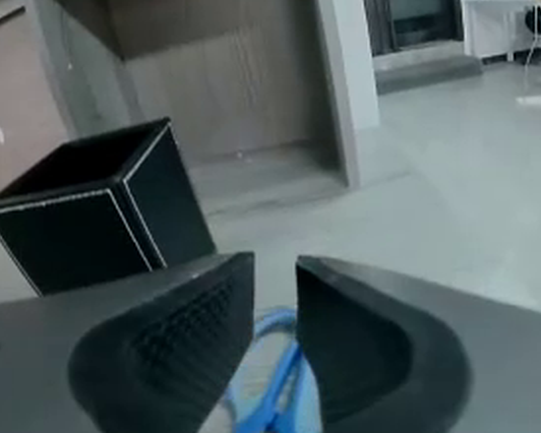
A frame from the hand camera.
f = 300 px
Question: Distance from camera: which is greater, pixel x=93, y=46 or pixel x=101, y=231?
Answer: Pixel x=93, y=46

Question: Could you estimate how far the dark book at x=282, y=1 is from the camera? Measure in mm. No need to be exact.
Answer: I can't spot any dark book.

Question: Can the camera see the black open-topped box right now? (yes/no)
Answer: Yes

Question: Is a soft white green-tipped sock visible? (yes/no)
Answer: No

